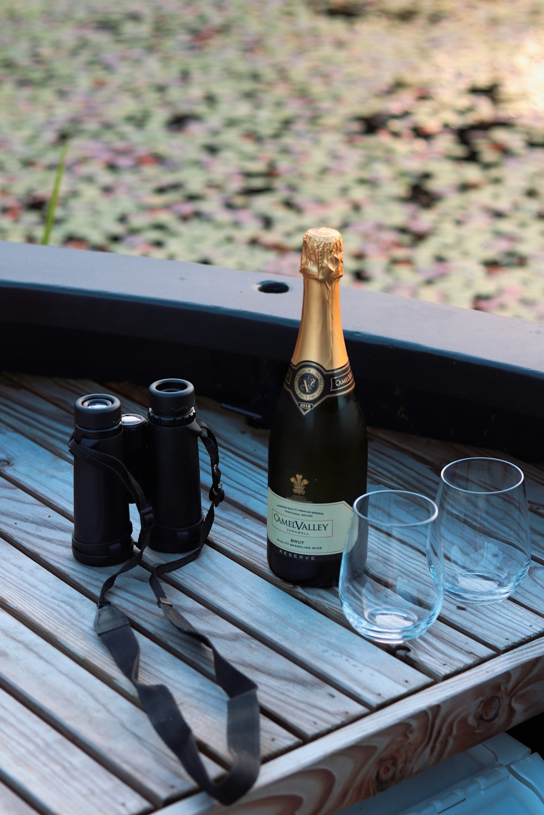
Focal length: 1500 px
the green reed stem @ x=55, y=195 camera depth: 2.04 m
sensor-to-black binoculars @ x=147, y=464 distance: 1.34 m
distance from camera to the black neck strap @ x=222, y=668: 1.19 m
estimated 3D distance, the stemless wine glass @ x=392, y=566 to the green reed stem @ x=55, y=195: 0.99 m
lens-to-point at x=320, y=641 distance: 1.25 m
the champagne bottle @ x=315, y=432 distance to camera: 1.30 m
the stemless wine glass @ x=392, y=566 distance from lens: 1.24 m
